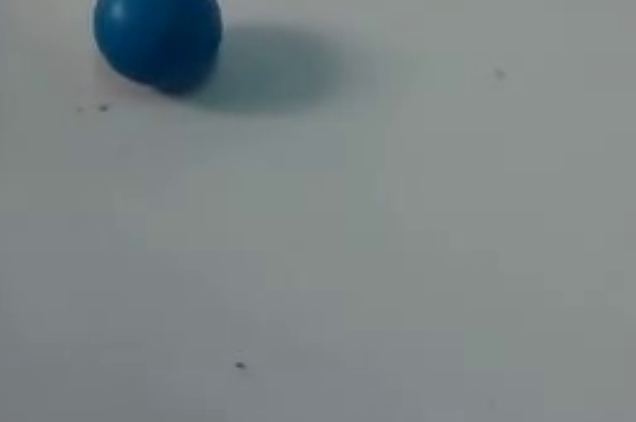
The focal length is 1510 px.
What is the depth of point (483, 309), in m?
0.456
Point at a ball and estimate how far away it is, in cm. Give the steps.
Location: (160, 28)
Opposite edges: (95, 4), (220, 45)
Size in the image = √((220 - 95)² + (45 - 4)²) = 132 px
Actual size ≈ 4.4 cm
Depth = focal length × actual size / size in the image = 1510 × 4.4 / 132 = 50.3 cm
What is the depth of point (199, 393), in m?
0.446
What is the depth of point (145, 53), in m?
0.503
